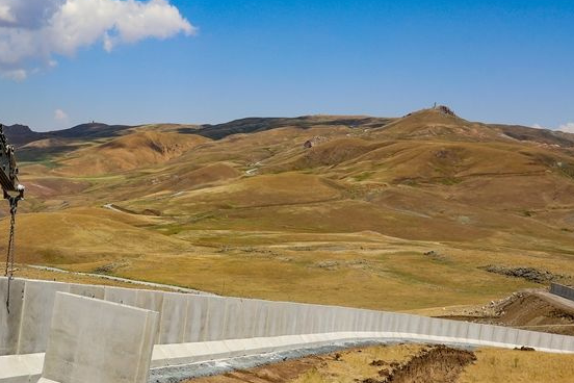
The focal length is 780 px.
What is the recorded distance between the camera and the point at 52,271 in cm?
6776

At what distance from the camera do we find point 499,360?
35561mm

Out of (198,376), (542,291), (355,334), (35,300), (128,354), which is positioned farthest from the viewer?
(542,291)

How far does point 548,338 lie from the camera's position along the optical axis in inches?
1754

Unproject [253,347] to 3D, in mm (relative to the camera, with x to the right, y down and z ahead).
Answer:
(-1186, 5408, 26806)

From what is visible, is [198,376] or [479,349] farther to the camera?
[479,349]

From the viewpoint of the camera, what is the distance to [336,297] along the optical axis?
64.5m

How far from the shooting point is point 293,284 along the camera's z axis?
226 ft

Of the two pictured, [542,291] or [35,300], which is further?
[542,291]

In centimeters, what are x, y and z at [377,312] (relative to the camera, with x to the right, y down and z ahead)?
(443, 609, 3951)

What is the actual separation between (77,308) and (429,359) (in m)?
20.8

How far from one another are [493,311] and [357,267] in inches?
768

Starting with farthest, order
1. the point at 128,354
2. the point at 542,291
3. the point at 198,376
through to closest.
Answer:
1. the point at 542,291
2. the point at 198,376
3. the point at 128,354

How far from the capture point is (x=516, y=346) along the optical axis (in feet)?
144

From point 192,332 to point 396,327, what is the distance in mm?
20613

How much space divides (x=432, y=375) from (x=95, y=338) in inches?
752

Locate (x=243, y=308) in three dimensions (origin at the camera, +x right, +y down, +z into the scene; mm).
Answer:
(-1492, 4013, 26456)

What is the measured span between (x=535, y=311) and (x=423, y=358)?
27.4 meters

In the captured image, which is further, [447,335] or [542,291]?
[542,291]

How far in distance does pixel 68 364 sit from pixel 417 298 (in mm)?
55891

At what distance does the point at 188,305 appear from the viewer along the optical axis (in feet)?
74.8

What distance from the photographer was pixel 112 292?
19472 mm

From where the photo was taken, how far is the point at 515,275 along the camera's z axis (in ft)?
270
